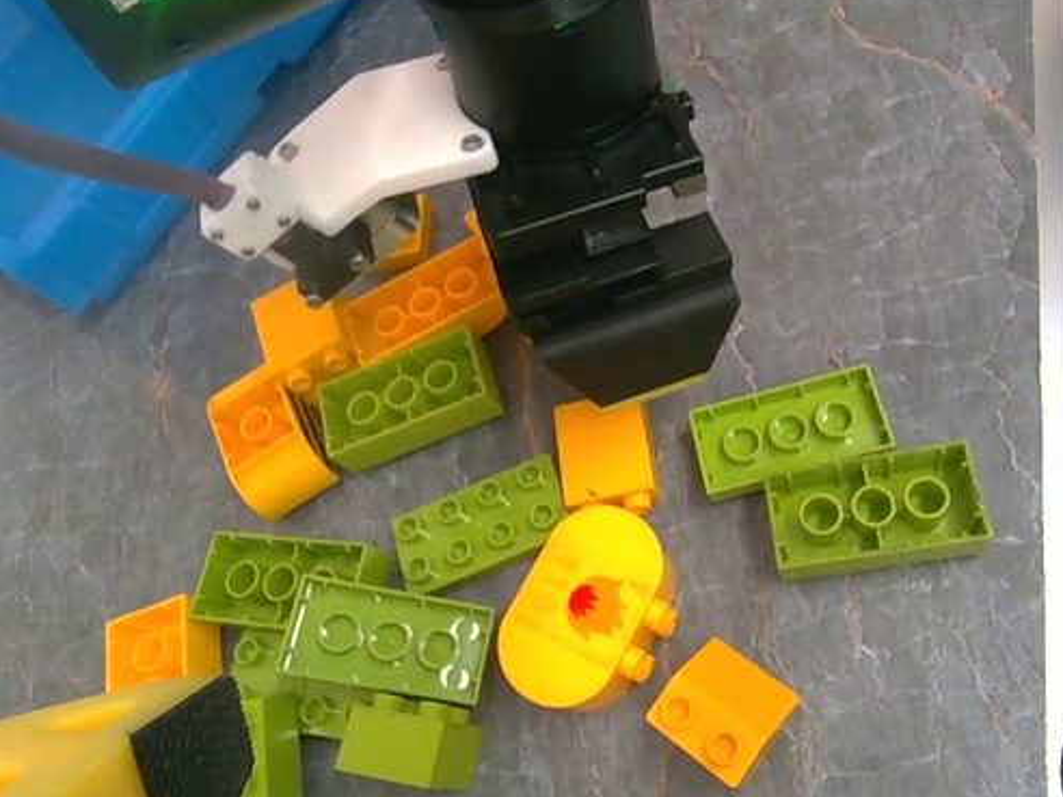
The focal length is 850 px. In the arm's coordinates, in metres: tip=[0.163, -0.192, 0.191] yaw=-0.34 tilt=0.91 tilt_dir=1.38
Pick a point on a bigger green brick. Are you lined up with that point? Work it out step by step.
Bigger green brick: pixel (422, 396)
Spot straight below the gripper: (779, 773)
Error right in the image ≈ -0.120 m
Error up in the image ≈ 0.130 m
Image right, in the arm's axes = (cos(yaw), sin(yaw)) = (cos(-0.34), sin(-0.34)) = (0.943, -0.333)
Image up, in the arm's axes = (-sin(yaw), cos(yaw)) = (0.333, 0.943)
Move = error right · image right + error up · image up = -0.120 · (0.943, -0.333) + 0.130 · (0.333, 0.943) = (-0.070, 0.163) m
Goal = tip + move = (0.163, -0.192) + (-0.070, 0.163) = (0.093, -0.029) m
Distance to move = √((-0.070)² + 0.163²) = 0.177 m
Lined up (within 0.02 m)? 0.177 ≥ 0.02, so no
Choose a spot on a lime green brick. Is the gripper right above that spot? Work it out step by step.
Lime green brick: pixel (454, 541)
Spot straight below the gripper: (779, 773)
Error right in the image ≈ -0.105 m
Error up in the image ≈ 0.076 m
Image right, in the arm's axes = (cos(yaw), sin(yaw)) = (cos(-0.34), sin(-0.34)) = (0.943, -0.333)
Image up, in the arm's axes = (-sin(yaw), cos(yaw)) = (0.333, 0.943)
Move = error right · image right + error up · image up = -0.105 · (0.943, -0.333) + 0.076 · (0.333, 0.943) = (-0.074, 0.107) m
Goal = tip + move = (0.163, -0.192) + (-0.074, 0.107) = (0.089, -0.085) m
Distance to move = √((-0.074)² + 0.107²) = 0.130 m
Lined up (within 0.02 m)? 0.130 ≥ 0.02, so no
